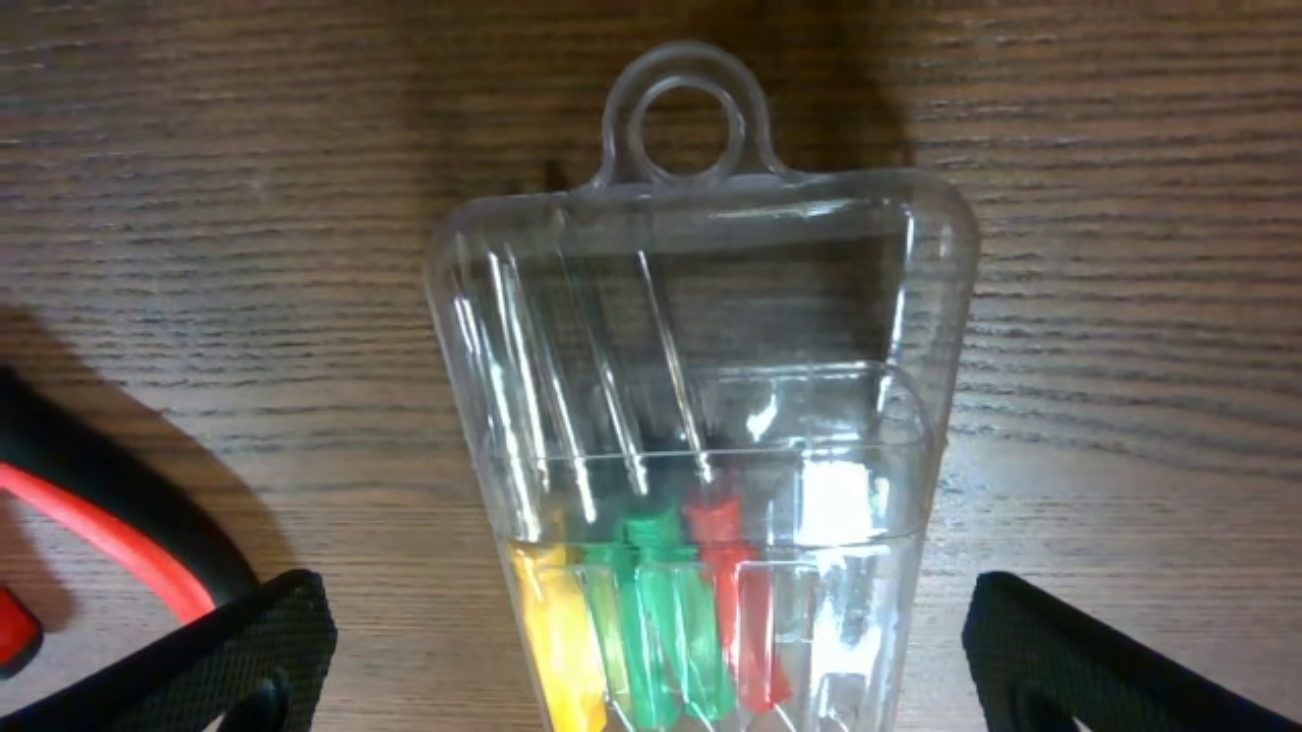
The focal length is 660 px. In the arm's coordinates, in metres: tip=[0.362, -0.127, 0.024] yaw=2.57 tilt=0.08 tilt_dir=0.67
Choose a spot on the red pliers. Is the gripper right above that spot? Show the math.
Red pliers: at (70, 474)
Going straight down, the gripper lands at: (647, 510)
Offset right in the picture ≈ -0.108 m
Offset up in the picture ≈ 0.000 m
Picture right, in the arm's axes = (cos(yaw), sin(yaw)) = (cos(2.57), sin(2.57)) = (-0.841, 0.541)
Picture up, in the arm's axes = (-sin(yaw), cos(yaw)) = (-0.541, -0.841)
Move = offset right × picture right + offset up × picture up = -0.108 × (-0.841, 0.541) + 0.000 × (-0.541, -0.841) = (0.091, -0.058) m
Goal = tip + move = (0.362, -0.127) + (0.091, -0.058) = (0.453, -0.185) m
Distance to move = √(0.091² + (-0.058)²) = 0.108 m
Lined up (within 0.02 m)? 0.108 ≥ 0.02, so no
